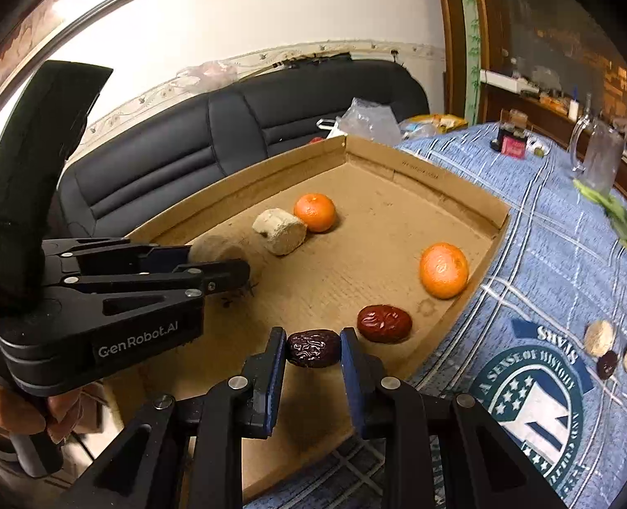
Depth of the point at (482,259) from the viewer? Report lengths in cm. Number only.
17.4

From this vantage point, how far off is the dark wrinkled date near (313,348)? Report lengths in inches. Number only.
4.3

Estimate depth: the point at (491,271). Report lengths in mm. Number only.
167

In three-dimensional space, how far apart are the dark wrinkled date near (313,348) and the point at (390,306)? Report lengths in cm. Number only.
5.4

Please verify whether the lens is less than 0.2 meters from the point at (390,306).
yes

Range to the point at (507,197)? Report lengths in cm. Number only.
23.5

